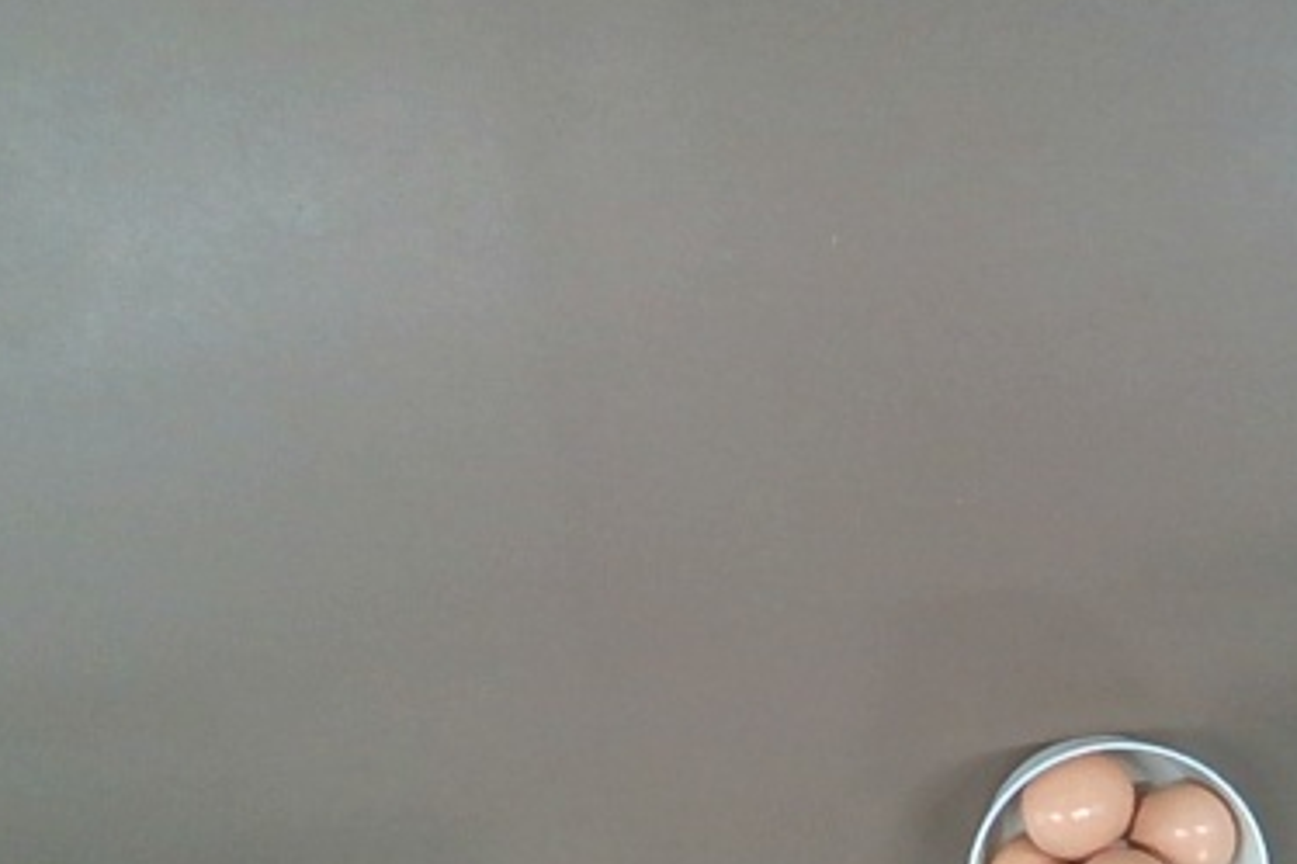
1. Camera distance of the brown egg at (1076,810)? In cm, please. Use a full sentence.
The depth of the brown egg at (1076,810) is 52.1 cm.
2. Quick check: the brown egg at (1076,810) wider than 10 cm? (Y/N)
N
